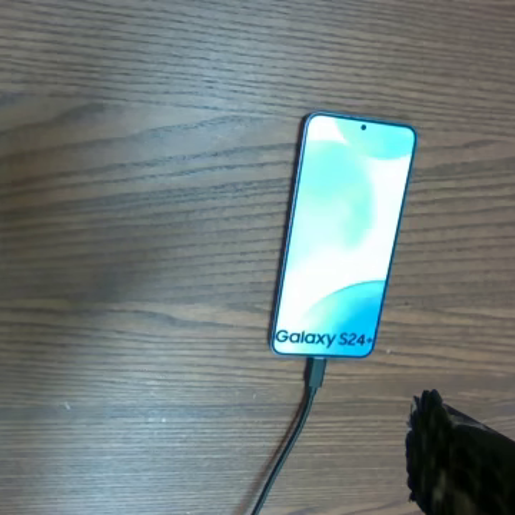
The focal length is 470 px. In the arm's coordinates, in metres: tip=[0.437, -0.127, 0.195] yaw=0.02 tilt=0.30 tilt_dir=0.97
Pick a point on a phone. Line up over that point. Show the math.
Phone: at (355, 162)
Going straight down, the gripper lands at: (136, 245)
Offset right in the image ~ 0.136 m
Offset up in the image ~ 0.052 m
Image right, in the arm's axes = (cos(yaw), sin(yaw)) = (cos(0.02), sin(0.02)) = (1.000, 0.020)
Image up, in the arm's axes = (-sin(yaw), cos(yaw)) = (-0.020, 1.000)
Move = offset right * image right + offset up * image up = 0.136 * (1.000, 0.020) + 0.052 * (-0.020, 1.000) = (0.135, 0.055) m
Target = tip + move = (0.437, -0.127) + (0.135, 0.055) = (0.572, -0.072) m
Distance to move = sqrt(0.135**2 + 0.055**2) = 0.146 m
Lined up to begin with (within 0.02 m)? 0.146 >= 0.02, so no
